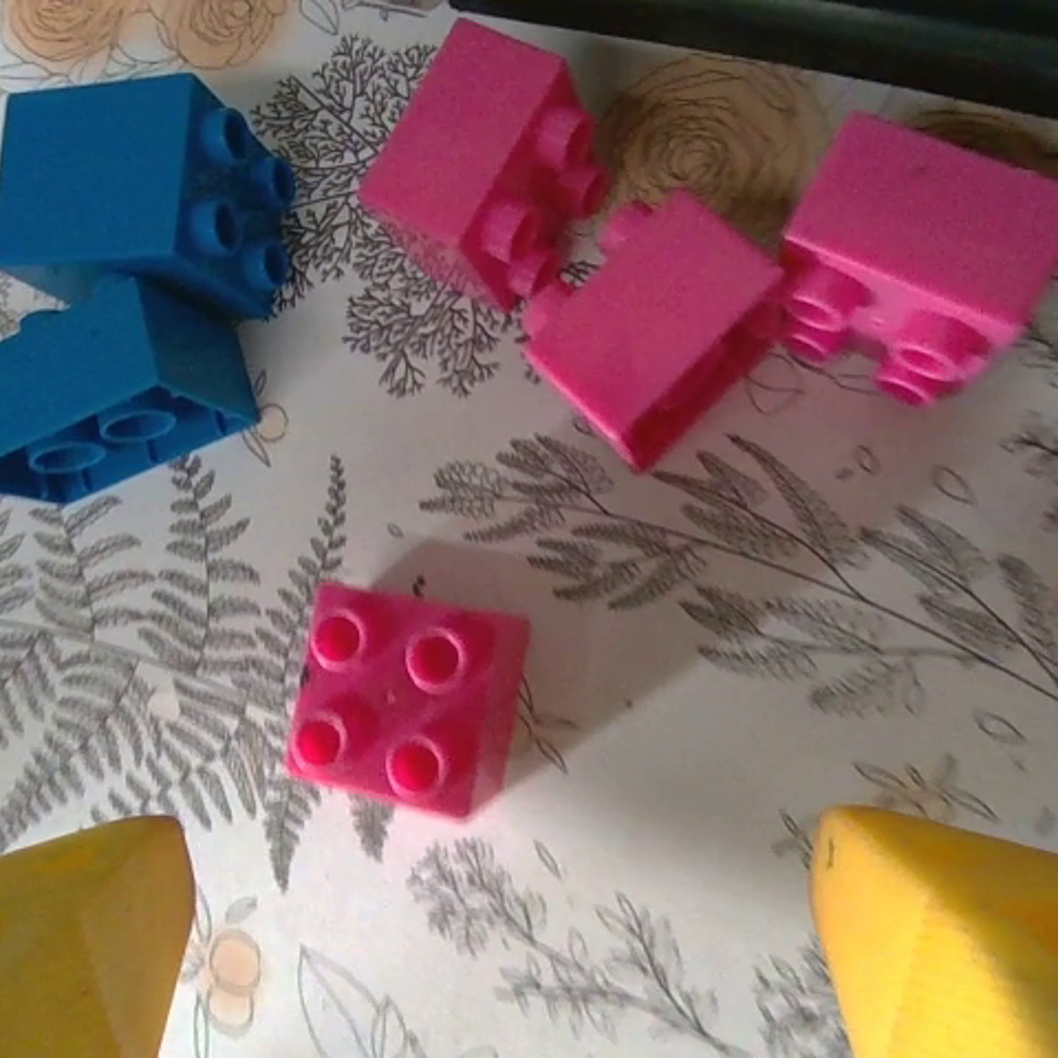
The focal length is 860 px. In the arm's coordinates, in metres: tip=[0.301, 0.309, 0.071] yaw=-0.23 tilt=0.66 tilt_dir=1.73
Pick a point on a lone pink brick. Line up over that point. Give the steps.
Lone pink brick: pixel (408, 697)
Spot straight below the gripper: (587, 791)
Offset right in the picture ≈ -0.023 m
Offset up in the picture ≈ 0.016 m
Picture right, in the arm's axes = (cos(yaw), sin(yaw)) = (cos(-0.23), sin(-0.23)) = (0.974, -0.228)
Picture up, in the arm's axes = (-sin(yaw), cos(yaw)) = (0.228, 0.974)
Move = offset right × picture right + offset up × picture up = -0.023 × (0.974, -0.228) + 0.016 × (0.228, 0.974) = (-0.019, 0.021) m
New position = tip + move = (0.301, 0.309) + (-0.019, 0.021) = (0.282, 0.330) m
Distance to move = √((-0.019)² + 0.021²) = 0.028 m
Lined up before moving (within 0.02 m)? 0.028 ≥ 0.02, so no
